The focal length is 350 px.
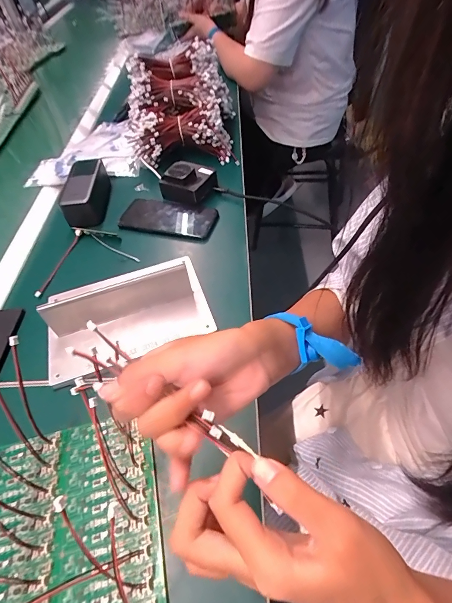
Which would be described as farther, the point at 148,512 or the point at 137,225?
the point at 137,225

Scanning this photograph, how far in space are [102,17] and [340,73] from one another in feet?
3.614

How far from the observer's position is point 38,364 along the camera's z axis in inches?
18.13

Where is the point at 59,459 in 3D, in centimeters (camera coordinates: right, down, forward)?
(-16.6, 15.6, 34.3)

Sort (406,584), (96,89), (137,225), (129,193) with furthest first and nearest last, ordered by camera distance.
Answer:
(96,89)
(129,193)
(137,225)
(406,584)

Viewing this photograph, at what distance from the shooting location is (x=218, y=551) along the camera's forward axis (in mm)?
181

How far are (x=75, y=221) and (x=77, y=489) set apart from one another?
41.2 cm

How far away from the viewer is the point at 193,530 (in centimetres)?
18.4

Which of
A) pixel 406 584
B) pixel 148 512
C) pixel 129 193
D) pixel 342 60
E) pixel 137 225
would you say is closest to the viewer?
pixel 406 584

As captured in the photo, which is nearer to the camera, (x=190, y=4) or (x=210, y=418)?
(x=210, y=418)

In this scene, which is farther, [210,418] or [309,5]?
[309,5]

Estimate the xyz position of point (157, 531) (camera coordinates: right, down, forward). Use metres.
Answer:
(-0.058, 0.196, 0.295)

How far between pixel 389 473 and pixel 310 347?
7.55 inches

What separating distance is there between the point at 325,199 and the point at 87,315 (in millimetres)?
1345

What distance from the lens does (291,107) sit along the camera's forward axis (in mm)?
994

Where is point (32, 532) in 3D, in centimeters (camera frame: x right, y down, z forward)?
(-17.1, 20.4, 30.5)

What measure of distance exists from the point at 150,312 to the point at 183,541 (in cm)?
29.6

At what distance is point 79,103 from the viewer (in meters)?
1.675

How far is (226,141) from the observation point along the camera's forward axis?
0.663 m

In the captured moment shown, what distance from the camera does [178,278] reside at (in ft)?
1.390

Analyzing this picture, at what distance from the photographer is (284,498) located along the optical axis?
17.0 centimetres

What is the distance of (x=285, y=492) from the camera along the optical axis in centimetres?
17.1

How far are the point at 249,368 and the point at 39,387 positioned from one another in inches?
11.24
